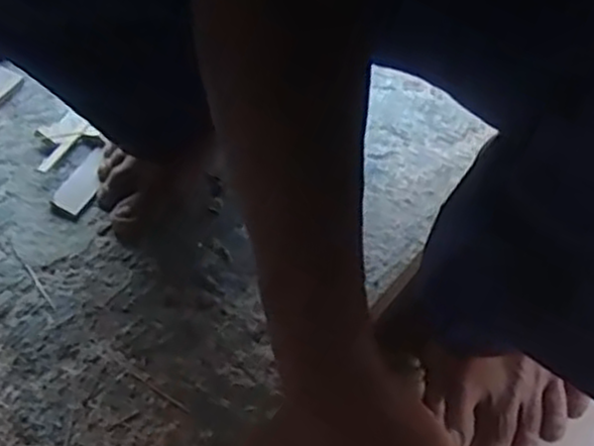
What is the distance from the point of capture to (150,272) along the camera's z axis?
61.2cm

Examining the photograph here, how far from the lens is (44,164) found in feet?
2.16

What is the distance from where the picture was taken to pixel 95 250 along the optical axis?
62.4 cm

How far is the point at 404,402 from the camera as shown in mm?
328

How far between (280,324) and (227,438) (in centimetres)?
22.8

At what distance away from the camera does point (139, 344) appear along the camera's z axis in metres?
0.57

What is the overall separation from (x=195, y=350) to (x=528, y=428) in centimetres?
24.3

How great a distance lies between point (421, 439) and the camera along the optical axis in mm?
321

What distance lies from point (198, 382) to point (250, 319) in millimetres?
65

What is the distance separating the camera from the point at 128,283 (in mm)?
606

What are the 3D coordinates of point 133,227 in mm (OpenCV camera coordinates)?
(-134, 5, 624)

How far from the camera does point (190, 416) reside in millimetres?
545

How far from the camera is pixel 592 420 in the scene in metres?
0.48

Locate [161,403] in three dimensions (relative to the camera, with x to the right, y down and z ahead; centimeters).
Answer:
(-9.9, 13.1, 54.7)

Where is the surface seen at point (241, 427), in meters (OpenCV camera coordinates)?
(-0.041, 0.147, 0.543)

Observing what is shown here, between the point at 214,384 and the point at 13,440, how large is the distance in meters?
0.15
